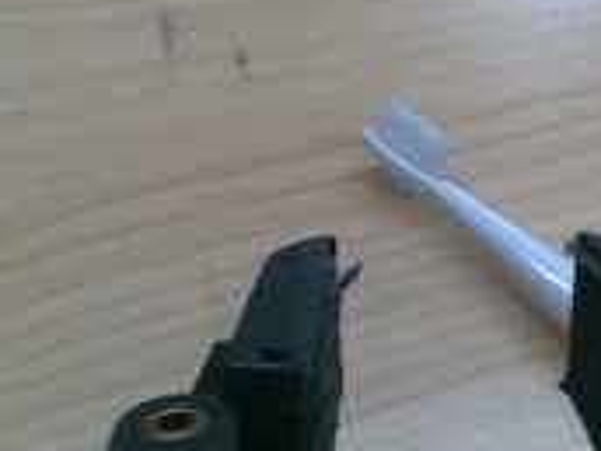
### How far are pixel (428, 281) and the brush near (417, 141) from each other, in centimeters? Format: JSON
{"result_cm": 3.5}

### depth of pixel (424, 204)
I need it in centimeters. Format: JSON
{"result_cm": 19.7}

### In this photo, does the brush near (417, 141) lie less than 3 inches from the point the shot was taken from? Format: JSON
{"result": false}

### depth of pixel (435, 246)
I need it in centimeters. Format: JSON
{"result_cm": 18.9}

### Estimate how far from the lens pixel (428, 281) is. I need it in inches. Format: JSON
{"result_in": 7.2}

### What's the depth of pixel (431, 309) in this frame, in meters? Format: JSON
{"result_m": 0.179}

